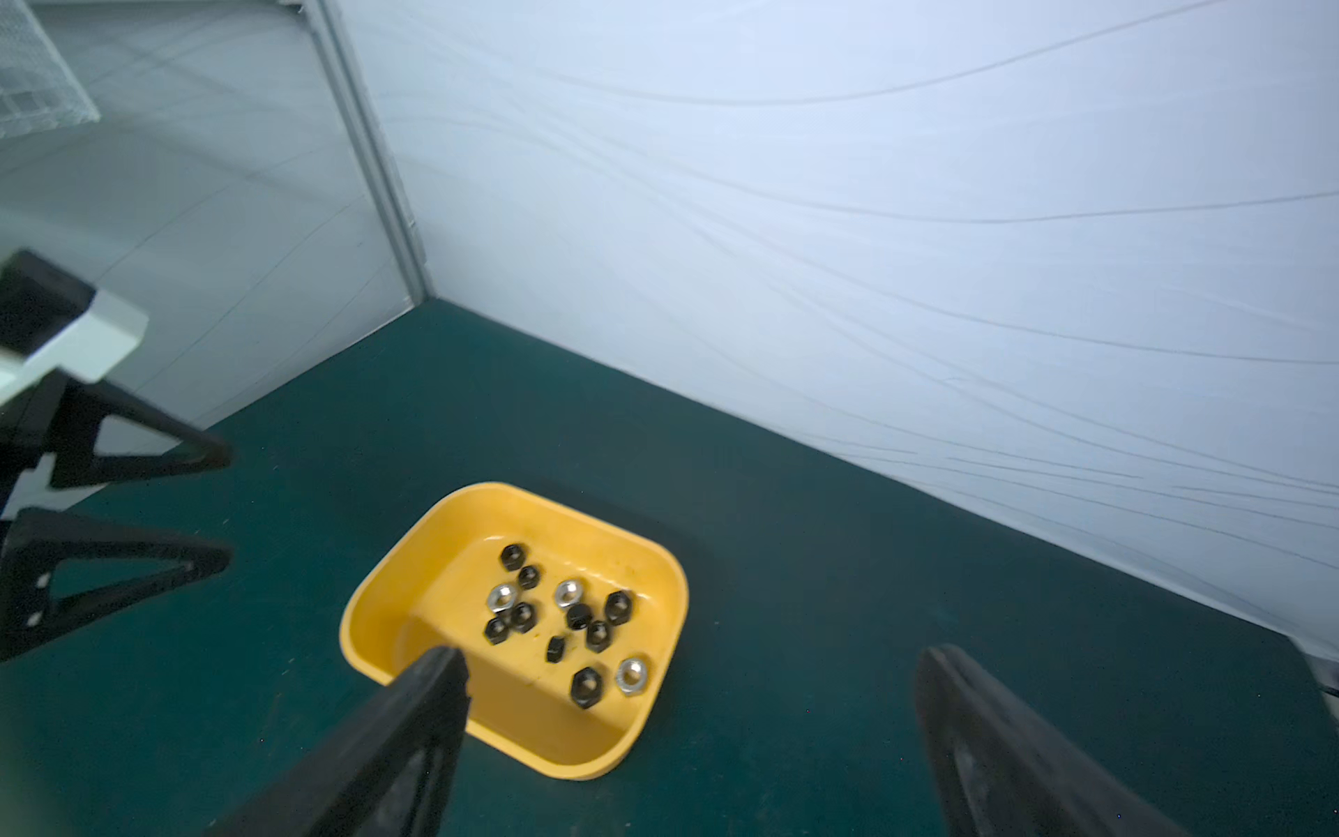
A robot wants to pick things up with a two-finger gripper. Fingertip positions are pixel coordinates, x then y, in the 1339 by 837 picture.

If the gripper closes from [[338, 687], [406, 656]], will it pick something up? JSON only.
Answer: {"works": true}

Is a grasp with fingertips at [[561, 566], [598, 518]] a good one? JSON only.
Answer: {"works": true}

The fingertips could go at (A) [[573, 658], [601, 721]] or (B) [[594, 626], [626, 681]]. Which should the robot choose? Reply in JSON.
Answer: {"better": "A", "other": "misses"}

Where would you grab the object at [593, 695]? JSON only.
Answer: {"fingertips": [[559, 730], [612, 654]]}

